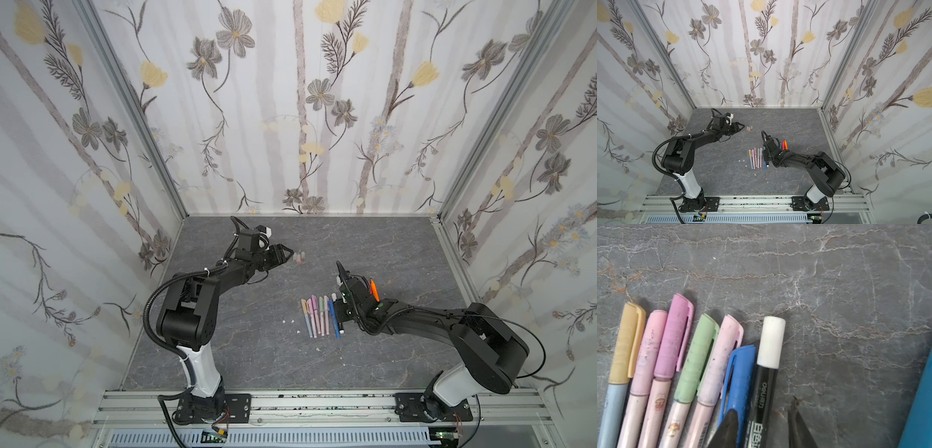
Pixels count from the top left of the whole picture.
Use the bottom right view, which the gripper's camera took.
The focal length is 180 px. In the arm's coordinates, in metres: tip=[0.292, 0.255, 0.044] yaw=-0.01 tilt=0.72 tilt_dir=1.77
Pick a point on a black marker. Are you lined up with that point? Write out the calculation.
Black marker: at (757, 426)
Where the gripper would land if it went straight down: (764, 410)
Error right in the picture ≈ -0.005 m
Error up in the picture ≈ -0.008 m
Picture right, in the arm's axes = (cos(yaw), sin(yaw)) = (cos(-0.01), sin(-0.01)) = (1.000, -0.010)
Picture up, in the arm's axes = (-sin(yaw), cos(yaw)) = (0.010, 1.000)
Move = error right * picture right + error up * picture up = -0.005 * (1.000, -0.010) + (-0.008) * (0.010, 1.000) = (-0.005, -0.008) m
New position = tip + move = (0.292, 0.255) + (-0.005, -0.008) = (0.287, 0.247) m
Distance to move = sqrt((-0.005)^2 + (-0.008)^2) = 0.009 m
Lined up (within 0.02 m)? 0.009 < 0.02, so yes
